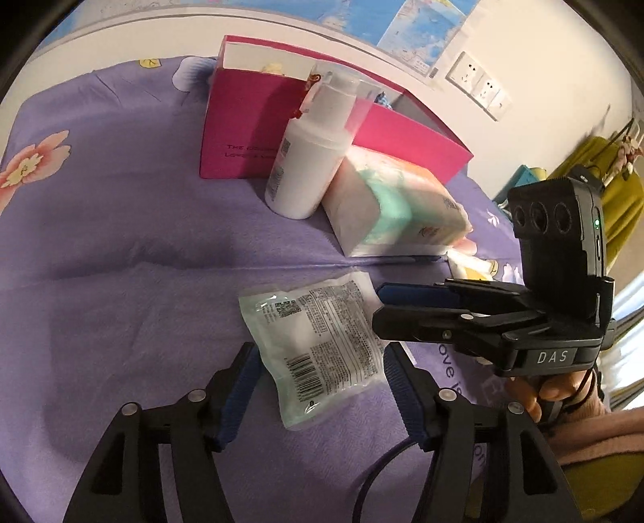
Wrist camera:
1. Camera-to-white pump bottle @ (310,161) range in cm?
14.2 cm, roughly.
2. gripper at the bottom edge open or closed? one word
Open
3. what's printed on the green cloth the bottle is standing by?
The cloth is purple, not green, and it has flowers and some lettering on it.
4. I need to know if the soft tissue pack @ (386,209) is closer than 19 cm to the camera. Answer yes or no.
Yes.
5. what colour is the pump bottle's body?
The pump bottle's body is white.
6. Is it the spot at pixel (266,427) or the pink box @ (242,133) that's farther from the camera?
Looks like the pink box @ (242,133).
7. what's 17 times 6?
It's 102
